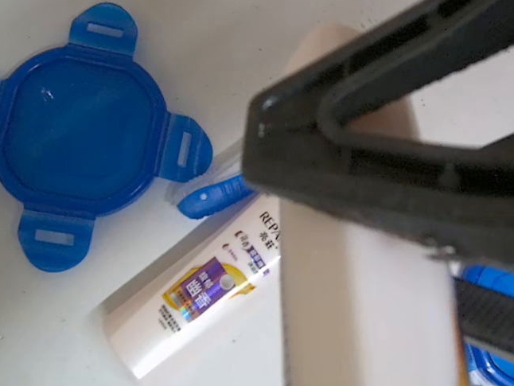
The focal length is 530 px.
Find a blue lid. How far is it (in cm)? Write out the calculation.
Pixel: (78, 131)
Endpoints: (28, 60), (125, 206)
Apparent size = √((125 - 28)² + (206 - 60)²) = 175 px
True size ≈ 8.5 cm
Distance = focal length · true size / apparent size = 530 · 8.5 / 175 = 25.7 cm
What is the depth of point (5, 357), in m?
0.244
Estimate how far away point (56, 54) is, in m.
0.272
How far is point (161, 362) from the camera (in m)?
0.259
